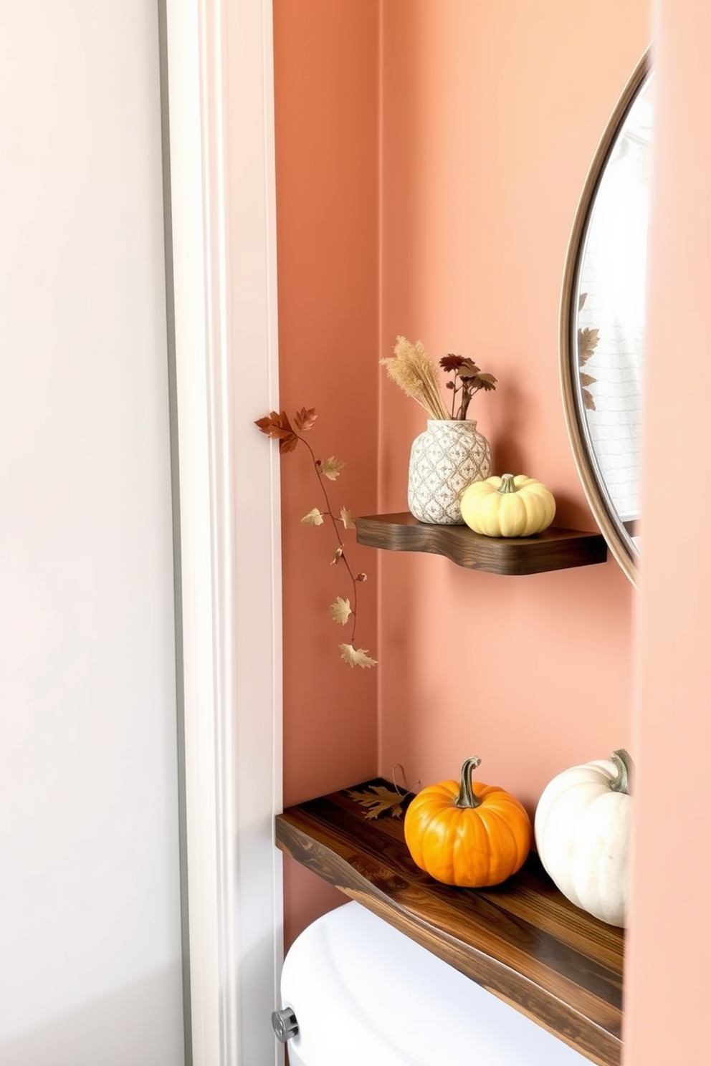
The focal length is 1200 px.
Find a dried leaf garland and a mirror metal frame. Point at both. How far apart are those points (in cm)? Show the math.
Dried leaf garland: at (321, 516), depth ≈ 152.6 cm
Mirror metal frame: at (571, 327), depth ≈ 126.2 cm
Difference across the image ≈ 33.4 cm
Depth difference = 152.6 - 126.2 = 26.4 cm
Total distance = √(difference across the image² + depth difference²) = √(33.4² + 26.4²) = 42.6 cm
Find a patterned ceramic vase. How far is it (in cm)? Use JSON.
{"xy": [444, 469], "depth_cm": 135.4}
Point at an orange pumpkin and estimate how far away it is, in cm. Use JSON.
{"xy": [467, 832], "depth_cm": 130.4}
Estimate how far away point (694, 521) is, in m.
0.53
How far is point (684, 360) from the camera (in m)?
0.53
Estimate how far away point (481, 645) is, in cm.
148.1
